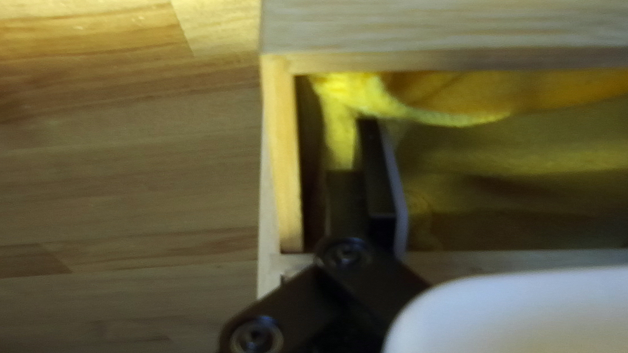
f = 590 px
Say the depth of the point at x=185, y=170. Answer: 28.3 cm
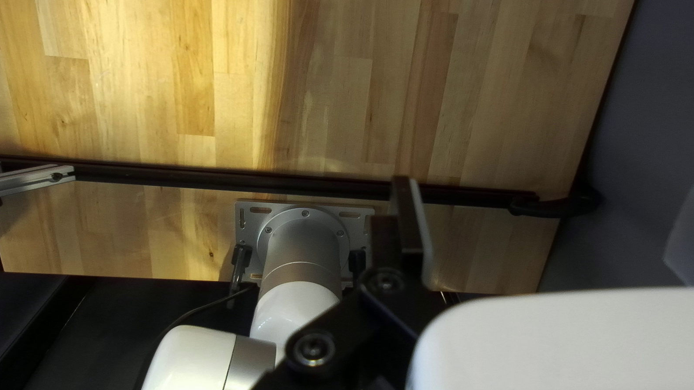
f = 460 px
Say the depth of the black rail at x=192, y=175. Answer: 58.2 cm
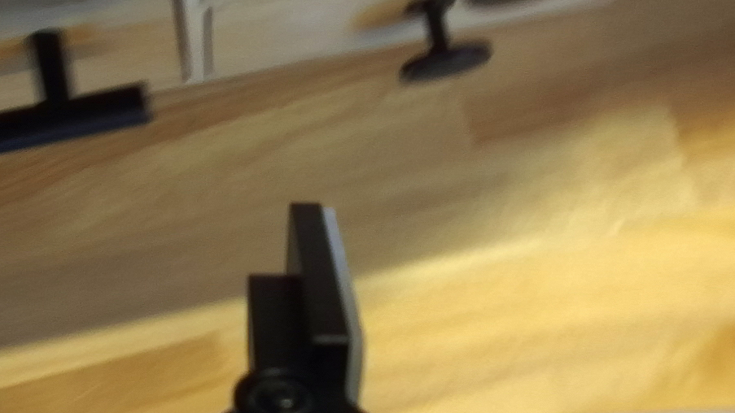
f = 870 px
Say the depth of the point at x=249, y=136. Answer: 33.3 cm
